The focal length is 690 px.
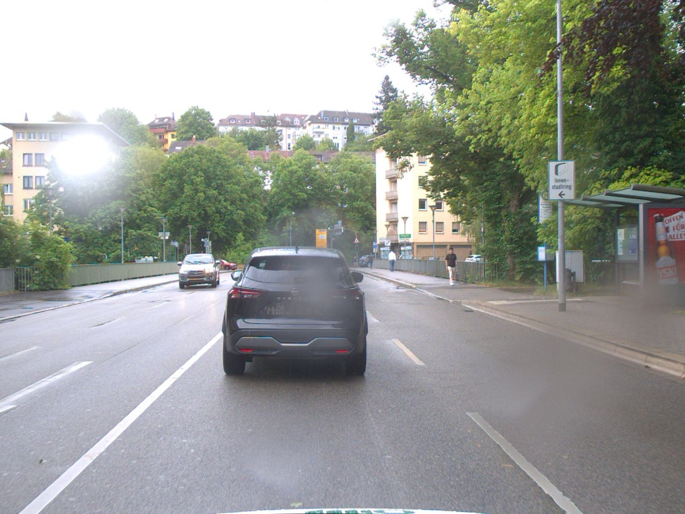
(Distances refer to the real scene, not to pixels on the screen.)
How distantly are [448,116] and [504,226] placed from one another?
5.39 meters

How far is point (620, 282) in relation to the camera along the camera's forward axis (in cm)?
2111

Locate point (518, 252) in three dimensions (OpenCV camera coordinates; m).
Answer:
(7.81, -0.19, 30.94)

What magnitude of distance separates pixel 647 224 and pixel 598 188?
20.4ft

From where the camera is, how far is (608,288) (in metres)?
22.3

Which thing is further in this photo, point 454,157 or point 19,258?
point 454,157

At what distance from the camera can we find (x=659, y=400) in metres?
7.50

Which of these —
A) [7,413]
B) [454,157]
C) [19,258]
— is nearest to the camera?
[7,413]

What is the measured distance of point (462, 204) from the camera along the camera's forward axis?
38790mm

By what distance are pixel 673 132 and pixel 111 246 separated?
62.5 metres

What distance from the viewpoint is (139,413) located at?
22.1ft

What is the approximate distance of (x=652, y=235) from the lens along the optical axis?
54.2 feet

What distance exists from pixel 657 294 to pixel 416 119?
53.4 feet

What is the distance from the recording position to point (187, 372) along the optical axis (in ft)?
29.7

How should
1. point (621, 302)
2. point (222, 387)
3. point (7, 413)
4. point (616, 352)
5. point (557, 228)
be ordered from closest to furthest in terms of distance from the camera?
point (7, 413) < point (222, 387) < point (616, 352) < point (621, 302) < point (557, 228)

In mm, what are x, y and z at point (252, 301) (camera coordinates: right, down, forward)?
(-1030, 488, 7897)

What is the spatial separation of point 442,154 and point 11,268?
1953 cm

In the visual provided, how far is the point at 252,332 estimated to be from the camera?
7873mm

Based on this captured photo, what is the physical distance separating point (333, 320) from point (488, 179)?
84.3ft

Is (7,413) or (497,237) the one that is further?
(497,237)

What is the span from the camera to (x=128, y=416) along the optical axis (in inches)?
261

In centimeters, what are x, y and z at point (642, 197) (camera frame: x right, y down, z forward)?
(777, -146, 1812)
